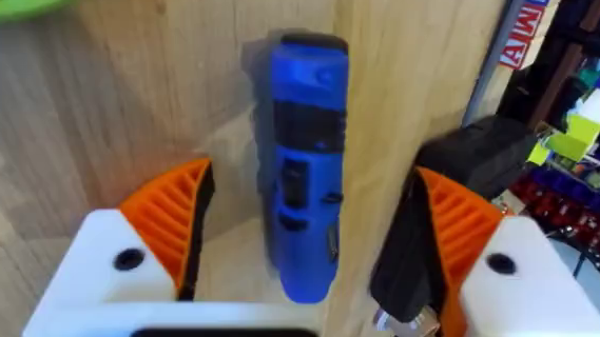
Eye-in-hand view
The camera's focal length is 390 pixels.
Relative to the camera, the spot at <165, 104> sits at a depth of 17 centimetres.
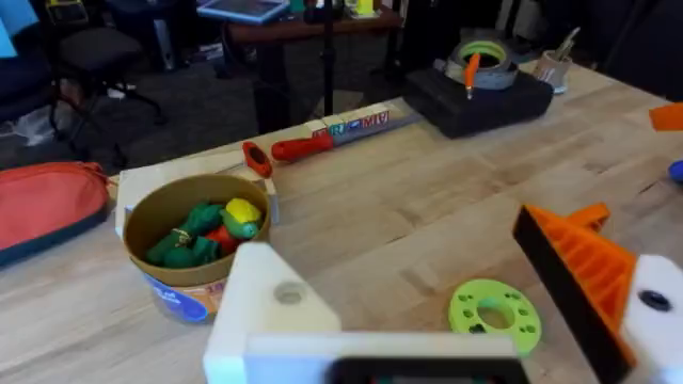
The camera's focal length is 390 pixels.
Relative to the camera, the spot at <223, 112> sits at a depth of 261 centimetres.
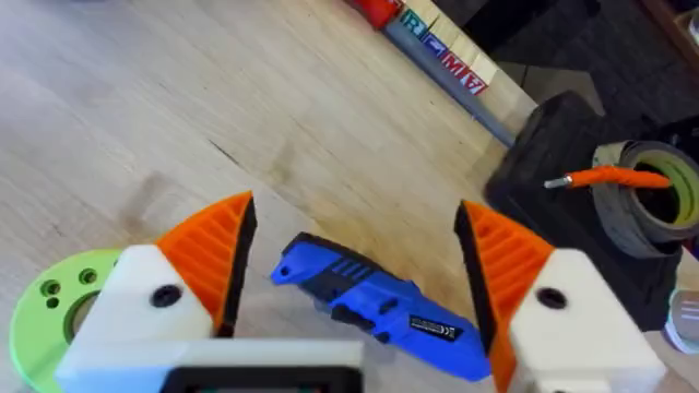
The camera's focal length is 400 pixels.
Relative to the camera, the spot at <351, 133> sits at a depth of 38 centimetres.
